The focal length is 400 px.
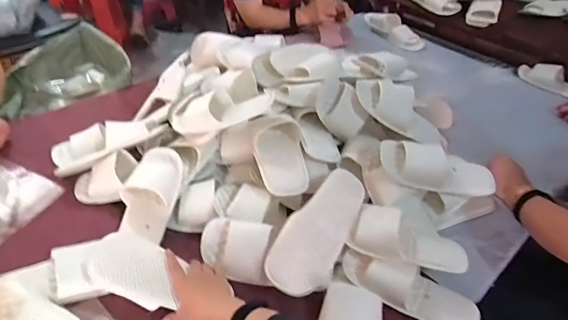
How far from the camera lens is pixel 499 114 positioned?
3.332ft

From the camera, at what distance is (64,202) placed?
78.3cm

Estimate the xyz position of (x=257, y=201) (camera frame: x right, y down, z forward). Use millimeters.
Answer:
(-49, 76, 728)

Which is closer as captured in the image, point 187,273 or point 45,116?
point 187,273

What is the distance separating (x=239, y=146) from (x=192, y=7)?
193.4cm

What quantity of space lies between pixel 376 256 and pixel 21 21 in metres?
1.709

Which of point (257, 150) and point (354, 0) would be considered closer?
point (257, 150)

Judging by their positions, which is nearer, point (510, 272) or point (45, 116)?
point (510, 272)

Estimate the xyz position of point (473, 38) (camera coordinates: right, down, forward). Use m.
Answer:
(0.635, -0.406, 1.337)

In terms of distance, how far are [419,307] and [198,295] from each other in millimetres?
355

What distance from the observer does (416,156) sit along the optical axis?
0.719 meters

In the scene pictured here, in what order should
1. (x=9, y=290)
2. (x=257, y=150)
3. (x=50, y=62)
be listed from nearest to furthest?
(x=9, y=290), (x=257, y=150), (x=50, y=62)

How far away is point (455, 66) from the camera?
1163 mm

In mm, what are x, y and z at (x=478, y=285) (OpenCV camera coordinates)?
(363, 233, 743)

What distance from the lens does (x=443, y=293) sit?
67.1 cm

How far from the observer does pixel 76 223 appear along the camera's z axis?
0.746 metres

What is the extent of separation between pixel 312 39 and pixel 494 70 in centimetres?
55.4

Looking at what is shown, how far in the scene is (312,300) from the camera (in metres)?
0.652

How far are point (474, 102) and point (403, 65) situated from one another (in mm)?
297

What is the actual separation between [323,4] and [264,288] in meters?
0.917

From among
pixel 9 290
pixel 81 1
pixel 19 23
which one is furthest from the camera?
pixel 81 1

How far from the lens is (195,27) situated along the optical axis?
8.255 ft

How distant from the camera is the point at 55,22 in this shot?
6.124 ft
